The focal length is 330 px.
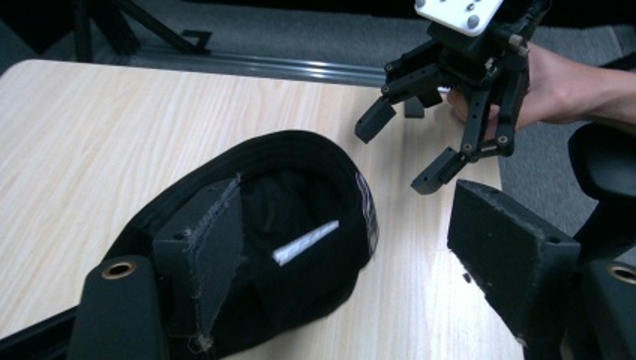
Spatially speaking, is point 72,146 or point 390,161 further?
point 72,146

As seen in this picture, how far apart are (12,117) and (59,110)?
52 millimetres

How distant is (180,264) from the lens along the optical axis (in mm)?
67

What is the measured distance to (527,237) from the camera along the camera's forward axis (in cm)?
6.9

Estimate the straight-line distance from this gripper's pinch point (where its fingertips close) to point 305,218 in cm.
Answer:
17.3

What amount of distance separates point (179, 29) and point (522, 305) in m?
1.846

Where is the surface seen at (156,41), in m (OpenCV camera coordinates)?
(-0.775, -0.668, 1.552)

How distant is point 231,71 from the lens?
143.4 cm

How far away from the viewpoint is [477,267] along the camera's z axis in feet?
0.287

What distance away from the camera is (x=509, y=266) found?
75 millimetres

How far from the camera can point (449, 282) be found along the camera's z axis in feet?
0.874

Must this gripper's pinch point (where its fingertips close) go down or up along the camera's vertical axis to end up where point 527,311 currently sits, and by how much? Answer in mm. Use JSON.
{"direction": "down", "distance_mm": 21}

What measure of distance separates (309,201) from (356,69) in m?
1.230

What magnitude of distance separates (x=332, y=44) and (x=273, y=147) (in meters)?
1.344

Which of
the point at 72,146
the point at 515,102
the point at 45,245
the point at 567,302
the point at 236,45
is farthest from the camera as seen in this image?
the point at 236,45

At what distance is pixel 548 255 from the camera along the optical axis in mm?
65

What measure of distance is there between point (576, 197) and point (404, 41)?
92.8 cm

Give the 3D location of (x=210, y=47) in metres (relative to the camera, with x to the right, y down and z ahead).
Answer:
(-0.501, -0.620, 1.511)

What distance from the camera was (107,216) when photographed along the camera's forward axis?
308mm

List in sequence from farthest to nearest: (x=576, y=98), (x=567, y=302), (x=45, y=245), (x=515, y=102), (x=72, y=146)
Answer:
(x=72, y=146) → (x=45, y=245) → (x=576, y=98) → (x=515, y=102) → (x=567, y=302)

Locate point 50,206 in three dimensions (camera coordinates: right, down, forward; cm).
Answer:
(-26.3, 2.5, 31.7)

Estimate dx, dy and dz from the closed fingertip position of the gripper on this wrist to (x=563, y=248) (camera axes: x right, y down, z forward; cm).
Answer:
(4.0, 0.6, -4.9)

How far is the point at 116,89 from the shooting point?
396 mm

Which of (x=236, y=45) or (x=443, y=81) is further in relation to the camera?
(x=236, y=45)

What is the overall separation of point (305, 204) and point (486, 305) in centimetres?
16.7

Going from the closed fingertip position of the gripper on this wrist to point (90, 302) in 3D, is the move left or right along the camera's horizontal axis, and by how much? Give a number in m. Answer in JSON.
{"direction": "left", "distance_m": 0.049}

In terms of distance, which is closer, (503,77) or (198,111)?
(503,77)
